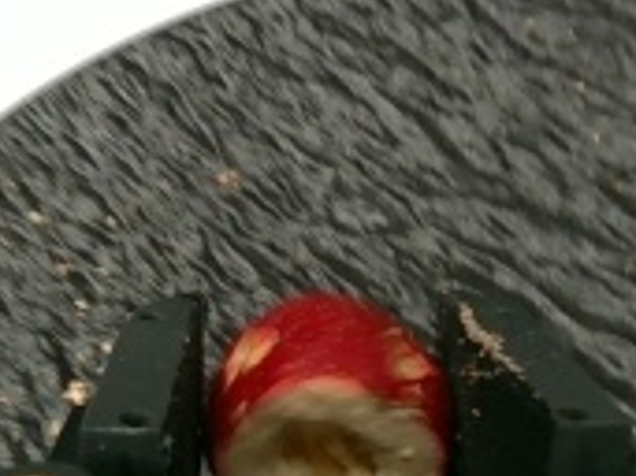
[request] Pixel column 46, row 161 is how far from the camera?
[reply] Around 15.3 cm.
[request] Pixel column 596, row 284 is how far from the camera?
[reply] Around 11.7 cm.
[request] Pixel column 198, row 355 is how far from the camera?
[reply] Around 9.7 cm.
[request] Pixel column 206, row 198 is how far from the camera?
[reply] Around 14.5 cm.
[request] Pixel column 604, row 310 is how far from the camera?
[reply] Around 11.4 cm.
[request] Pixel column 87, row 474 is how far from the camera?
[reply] Around 6.5 cm.
